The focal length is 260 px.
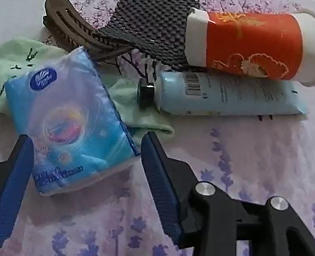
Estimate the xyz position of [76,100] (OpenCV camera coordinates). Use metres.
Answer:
(-0.039, -0.013, 0.122)

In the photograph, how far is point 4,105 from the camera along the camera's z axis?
5.27 inches

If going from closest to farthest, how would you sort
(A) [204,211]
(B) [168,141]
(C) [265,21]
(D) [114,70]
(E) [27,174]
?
(A) [204,211]
(E) [27,174]
(C) [265,21]
(B) [168,141]
(D) [114,70]

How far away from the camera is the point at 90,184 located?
0.122m

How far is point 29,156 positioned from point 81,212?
41 millimetres

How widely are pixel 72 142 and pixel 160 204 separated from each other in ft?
0.169

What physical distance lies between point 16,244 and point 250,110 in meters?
0.145

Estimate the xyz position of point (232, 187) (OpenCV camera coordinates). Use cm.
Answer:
(4.1, 3.3, 13.4)

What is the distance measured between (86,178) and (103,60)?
80 millimetres

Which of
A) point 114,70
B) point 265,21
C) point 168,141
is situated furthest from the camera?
point 114,70

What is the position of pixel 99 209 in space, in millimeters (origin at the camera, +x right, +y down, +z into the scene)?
(-27, 42, 127)

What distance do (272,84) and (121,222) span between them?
0.116m

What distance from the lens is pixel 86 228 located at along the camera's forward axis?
12.1 cm

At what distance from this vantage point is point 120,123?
0.123 metres

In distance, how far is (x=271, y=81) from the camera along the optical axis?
151 millimetres

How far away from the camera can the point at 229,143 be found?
147mm

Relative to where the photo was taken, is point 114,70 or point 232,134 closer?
point 232,134

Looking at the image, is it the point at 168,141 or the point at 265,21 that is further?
the point at 168,141

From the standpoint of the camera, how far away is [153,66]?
0.173 m

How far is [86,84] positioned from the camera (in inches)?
4.92

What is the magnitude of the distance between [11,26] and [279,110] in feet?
0.763

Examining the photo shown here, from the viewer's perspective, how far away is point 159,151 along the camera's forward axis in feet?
0.345

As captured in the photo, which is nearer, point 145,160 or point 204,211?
point 204,211
